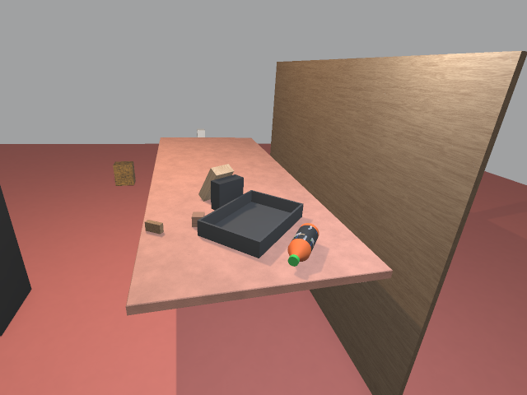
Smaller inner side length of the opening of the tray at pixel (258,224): 22 centimetres
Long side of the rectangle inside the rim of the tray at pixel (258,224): 32 centimetres
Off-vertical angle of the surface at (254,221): 90°
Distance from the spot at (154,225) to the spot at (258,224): 34 centimetres
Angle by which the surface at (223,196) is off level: 90°
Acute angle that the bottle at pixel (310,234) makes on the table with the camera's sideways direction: 68°
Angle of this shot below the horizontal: 23°
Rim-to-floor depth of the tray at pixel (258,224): 5 centimetres
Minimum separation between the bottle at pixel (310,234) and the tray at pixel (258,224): 5 centimetres
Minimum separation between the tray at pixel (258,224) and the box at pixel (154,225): 11 centimetres
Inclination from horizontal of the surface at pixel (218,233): 89°
